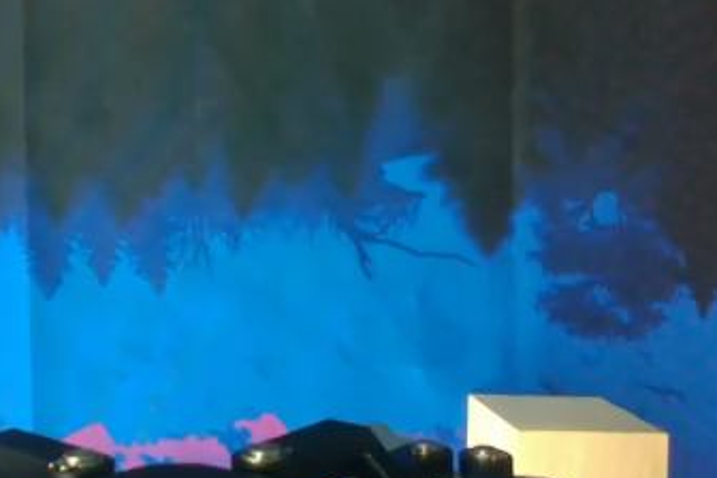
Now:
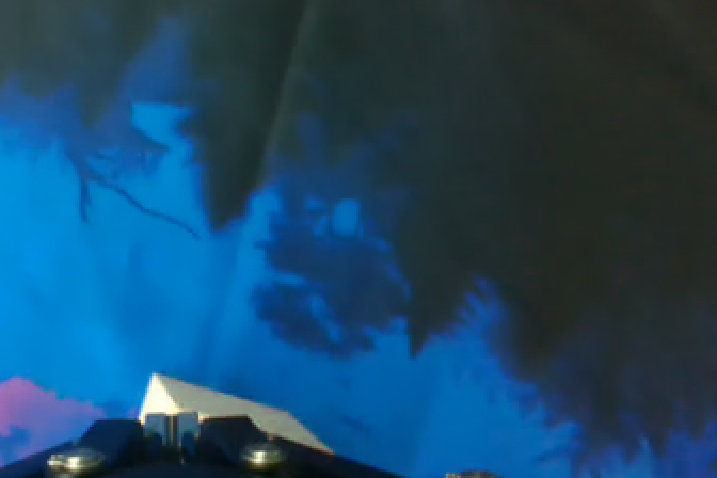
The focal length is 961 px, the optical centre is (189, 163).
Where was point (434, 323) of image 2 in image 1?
[715, 282]
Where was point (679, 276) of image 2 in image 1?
out of view
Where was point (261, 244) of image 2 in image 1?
[533, 255]
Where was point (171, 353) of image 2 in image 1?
[480, 372]
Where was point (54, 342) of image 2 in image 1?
[373, 388]
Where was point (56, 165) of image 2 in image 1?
[331, 236]
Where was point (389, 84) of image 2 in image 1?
[612, 76]
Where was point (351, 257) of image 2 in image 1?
[619, 243]
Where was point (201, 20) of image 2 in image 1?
[422, 72]
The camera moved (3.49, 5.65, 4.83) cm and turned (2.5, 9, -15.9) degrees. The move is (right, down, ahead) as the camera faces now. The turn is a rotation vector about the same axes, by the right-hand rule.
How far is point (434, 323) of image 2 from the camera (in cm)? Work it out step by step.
Match in image 1: (715, 282)
Lens distortion: small
Corrected for the turn = (715, 282) rotated by (-2.5, -9, 15.9) degrees = (485, 427)
Parallax in y = 427 − 323 = 104 px
Pixels from centre = 427 − 163 = 264 px
Depth = (focal length × move down − pixels from centre × move ahead) / parallax = (961 × 5.65 − 264 × 4.83) / 104 = (5429.65 − 1275.12) / 104 = 4154.53 / 104 = 39.9 cm
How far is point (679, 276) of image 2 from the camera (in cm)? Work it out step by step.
Match in image 1: out of view, so can't triangulate
Estimated depth ≈ 42.5 cm
